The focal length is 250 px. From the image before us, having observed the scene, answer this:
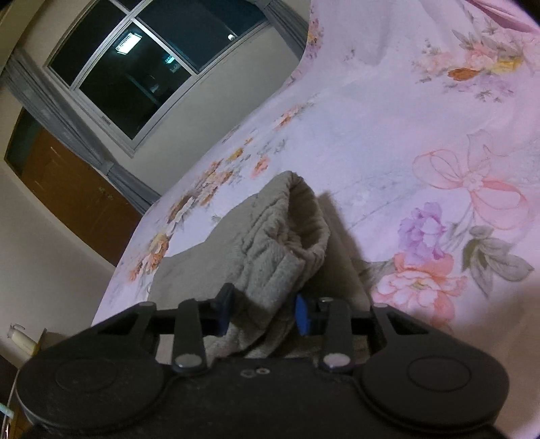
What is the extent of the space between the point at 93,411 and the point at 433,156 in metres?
0.279

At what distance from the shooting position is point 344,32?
0.496 m

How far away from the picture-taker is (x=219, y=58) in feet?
5.213

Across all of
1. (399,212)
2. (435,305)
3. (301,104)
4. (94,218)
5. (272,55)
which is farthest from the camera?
(94,218)

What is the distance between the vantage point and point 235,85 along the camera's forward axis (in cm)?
170.1

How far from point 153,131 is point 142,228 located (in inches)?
43.33

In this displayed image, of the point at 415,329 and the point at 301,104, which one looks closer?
the point at 415,329

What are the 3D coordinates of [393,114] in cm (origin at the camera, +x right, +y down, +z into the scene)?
(17.8, -16.0, 28.7)

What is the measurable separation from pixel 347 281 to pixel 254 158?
1.475 feet

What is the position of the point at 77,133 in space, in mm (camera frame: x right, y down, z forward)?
(-1567, -814, 1553)

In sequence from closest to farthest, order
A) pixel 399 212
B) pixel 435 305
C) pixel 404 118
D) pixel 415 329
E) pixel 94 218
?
1. pixel 415 329
2. pixel 435 305
3. pixel 399 212
4. pixel 404 118
5. pixel 94 218

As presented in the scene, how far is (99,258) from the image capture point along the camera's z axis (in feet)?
7.815

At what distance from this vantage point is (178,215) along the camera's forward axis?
0.740m

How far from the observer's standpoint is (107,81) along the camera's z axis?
5.128ft

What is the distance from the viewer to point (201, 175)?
2.890 ft

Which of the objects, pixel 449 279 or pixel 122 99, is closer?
pixel 449 279

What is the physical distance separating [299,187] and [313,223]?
1.36 inches

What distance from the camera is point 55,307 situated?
1649 millimetres

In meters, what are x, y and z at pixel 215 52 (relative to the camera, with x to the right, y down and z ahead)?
(-0.382, -1.386, 1.580)

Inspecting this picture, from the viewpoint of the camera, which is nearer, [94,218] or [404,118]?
[404,118]

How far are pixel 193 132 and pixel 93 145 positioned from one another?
0.891 m

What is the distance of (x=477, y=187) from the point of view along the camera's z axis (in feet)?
0.471

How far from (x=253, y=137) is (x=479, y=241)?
2.218ft
